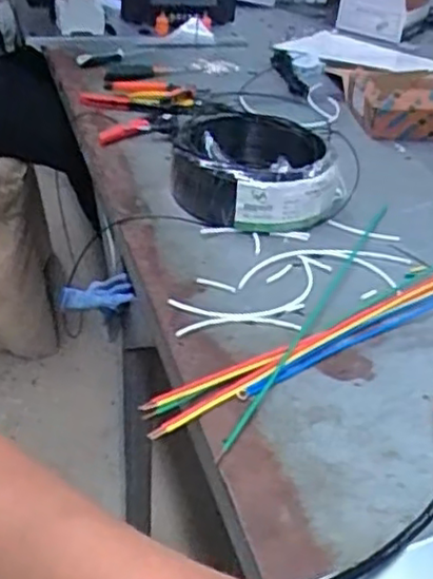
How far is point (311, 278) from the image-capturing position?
718 millimetres

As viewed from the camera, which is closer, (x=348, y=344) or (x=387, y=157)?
(x=348, y=344)

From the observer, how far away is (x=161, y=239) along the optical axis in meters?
0.76

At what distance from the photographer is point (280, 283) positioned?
0.71 metres

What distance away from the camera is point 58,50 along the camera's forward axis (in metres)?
1.22

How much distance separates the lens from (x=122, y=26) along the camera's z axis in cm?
129.1

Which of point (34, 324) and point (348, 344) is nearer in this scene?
point (348, 344)

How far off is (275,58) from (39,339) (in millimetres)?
703

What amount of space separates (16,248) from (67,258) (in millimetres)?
307

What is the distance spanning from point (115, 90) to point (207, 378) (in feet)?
1.95

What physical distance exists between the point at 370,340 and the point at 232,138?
357 millimetres

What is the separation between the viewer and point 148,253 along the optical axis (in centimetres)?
74.3

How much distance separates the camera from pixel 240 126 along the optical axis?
88.7 centimetres

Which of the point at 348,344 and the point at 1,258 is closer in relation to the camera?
the point at 348,344

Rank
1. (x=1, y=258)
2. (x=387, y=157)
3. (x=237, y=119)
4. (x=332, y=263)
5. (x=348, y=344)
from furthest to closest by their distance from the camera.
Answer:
(x=1, y=258)
(x=387, y=157)
(x=237, y=119)
(x=332, y=263)
(x=348, y=344)

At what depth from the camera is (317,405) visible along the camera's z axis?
1.916ft

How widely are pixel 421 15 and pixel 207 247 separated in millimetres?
1043

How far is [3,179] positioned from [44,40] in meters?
0.25

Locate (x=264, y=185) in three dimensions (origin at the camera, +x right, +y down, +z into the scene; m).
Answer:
(0.052, -0.111, 0.752)

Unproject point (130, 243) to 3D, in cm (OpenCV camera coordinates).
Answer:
(-9.0, -4.9, 75.3)

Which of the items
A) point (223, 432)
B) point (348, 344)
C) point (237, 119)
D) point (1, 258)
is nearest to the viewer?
point (223, 432)

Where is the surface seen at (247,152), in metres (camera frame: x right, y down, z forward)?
(0.038, -0.171, 0.885)

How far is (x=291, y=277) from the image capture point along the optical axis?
72.4 cm
